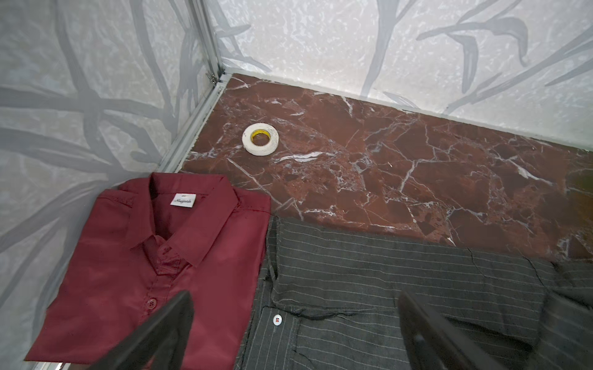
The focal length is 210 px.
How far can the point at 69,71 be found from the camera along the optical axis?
26.9 centimetres

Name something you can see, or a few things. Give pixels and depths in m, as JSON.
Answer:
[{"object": "folded maroon shirt", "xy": [153, 256], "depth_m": 0.300}]

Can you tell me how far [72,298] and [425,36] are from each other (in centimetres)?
69.1

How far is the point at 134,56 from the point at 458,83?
63.7cm

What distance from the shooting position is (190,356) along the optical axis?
25.4 centimetres

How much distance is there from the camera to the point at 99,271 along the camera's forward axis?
283 millimetres

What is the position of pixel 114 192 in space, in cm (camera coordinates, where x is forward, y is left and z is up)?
(33.9, 29.6, -1.2)

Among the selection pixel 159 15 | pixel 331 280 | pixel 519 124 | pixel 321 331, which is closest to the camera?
pixel 321 331

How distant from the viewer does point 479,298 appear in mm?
306

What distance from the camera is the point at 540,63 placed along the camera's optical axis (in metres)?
0.394

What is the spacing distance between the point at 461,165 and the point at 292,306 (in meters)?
0.425

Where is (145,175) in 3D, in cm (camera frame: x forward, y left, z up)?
(42.1, 30.4, 1.7)

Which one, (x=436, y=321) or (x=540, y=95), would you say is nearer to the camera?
(x=436, y=321)

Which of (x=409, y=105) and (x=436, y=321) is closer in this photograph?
(x=436, y=321)

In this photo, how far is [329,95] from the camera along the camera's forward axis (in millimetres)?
504

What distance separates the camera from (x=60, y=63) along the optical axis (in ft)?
0.850

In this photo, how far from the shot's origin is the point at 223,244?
0.307 meters

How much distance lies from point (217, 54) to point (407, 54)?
443 mm
